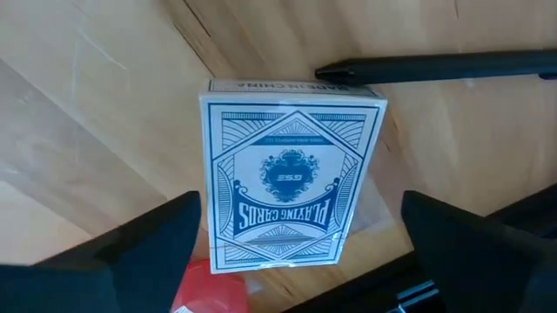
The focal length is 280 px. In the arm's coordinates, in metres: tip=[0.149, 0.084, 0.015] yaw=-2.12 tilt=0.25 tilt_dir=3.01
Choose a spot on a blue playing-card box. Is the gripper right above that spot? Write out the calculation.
Blue playing-card box: pixel (291, 174)
Going straight down, the gripper lands at: (301, 190)
Gap right in the image: about -0.004 m
Gap up in the image: about 0.008 m
Image right, in the arm's axes = (cos(yaw), sin(yaw)) = (cos(-2.12), sin(-2.12)) = (-0.522, -0.853)
Image up, in the arm's axes = (-sin(yaw), cos(yaw)) = (0.853, -0.522)
Move = gap right * image right + gap up * image up = -0.004 * (-0.522, -0.853) + 0.008 * (0.853, -0.522) = (0.009, -0.001) m
Goal = tip + move = (0.149, 0.084) + (0.009, -0.001) = (0.158, 0.083) m
Distance to move = sqrt(0.009^2 + (-0.001)^2) = 0.009 m
Lined up (within 0.02 m)? 0.009 < 0.02, so yes
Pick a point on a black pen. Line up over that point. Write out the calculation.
Black pen: pixel (435, 64)
Going straight down, the gripper lands at: (301, 190)
Gap right in the image: about 0.053 m
Gap up in the image: about 0.046 m
Image right, in the arm's axes = (cos(yaw), sin(yaw)) = (cos(-2.12), sin(-2.12)) = (-0.522, -0.853)
Image up, in the arm's axes = (-sin(yaw), cos(yaw)) = (0.853, -0.522)
Move = gap right * image right + gap up * image up = 0.053 * (-0.522, -0.853) + 0.046 * (0.853, -0.522) = (0.012, -0.069) m
Goal = tip + move = (0.149, 0.084) + (0.012, -0.069) = (0.161, 0.015) m
Distance to move = sqrt(0.012^2 + (-0.069)^2) = 0.070 m
Lined up to begin with (within 0.02 m)? 0.070 >= 0.02, so no
